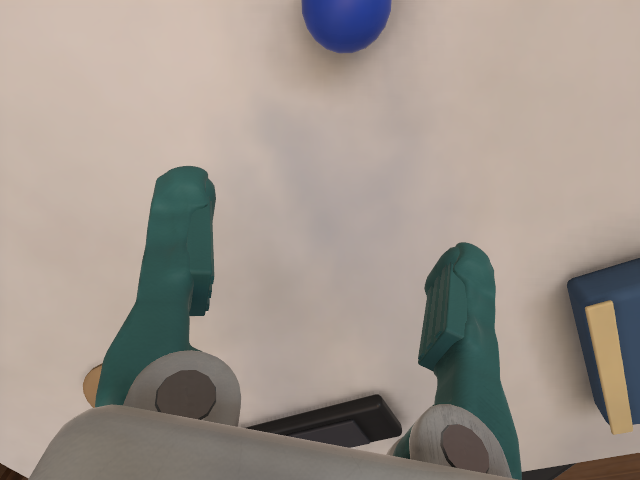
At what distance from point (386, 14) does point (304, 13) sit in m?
0.033

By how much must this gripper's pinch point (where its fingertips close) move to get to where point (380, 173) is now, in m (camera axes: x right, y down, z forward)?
(0.032, -0.036, 0.096)

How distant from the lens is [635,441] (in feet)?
1.155

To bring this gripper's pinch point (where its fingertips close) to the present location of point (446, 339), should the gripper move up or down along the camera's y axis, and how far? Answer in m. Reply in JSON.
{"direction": "down", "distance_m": 0.027}

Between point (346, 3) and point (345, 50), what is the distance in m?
0.020

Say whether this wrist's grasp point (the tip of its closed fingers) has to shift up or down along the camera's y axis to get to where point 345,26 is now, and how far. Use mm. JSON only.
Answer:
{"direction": "up", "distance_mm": 81}

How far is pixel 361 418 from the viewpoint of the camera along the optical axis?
0.334 meters

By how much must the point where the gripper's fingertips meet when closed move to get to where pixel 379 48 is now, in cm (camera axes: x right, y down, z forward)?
(2.6, -9.1, 6.0)

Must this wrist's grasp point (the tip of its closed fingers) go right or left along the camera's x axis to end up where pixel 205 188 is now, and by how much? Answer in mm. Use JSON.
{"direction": "left", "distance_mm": 34}

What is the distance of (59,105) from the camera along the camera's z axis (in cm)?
20.9

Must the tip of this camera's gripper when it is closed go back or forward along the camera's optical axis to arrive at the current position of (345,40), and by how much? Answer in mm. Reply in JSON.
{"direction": "forward", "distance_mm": 30}

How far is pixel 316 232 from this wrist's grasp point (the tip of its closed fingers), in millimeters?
122

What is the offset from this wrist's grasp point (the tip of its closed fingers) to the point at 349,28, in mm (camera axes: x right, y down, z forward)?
(9, -80, 25)

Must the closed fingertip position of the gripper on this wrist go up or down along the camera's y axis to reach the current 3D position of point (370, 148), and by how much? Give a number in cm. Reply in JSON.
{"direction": "up", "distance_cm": 4.9}

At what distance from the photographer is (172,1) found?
0.583 feet

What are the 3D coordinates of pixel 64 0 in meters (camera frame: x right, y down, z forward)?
(-0.122, -0.115, 0.180)

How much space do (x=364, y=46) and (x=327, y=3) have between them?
0.079 ft

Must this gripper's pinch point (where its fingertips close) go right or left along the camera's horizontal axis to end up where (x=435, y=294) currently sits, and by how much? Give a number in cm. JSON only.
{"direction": "right", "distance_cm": 3.2}

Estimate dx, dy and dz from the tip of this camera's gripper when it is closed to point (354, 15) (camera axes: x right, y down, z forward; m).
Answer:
(0.010, -0.083, 0.021)

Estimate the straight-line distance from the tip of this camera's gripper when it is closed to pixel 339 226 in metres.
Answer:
0.119
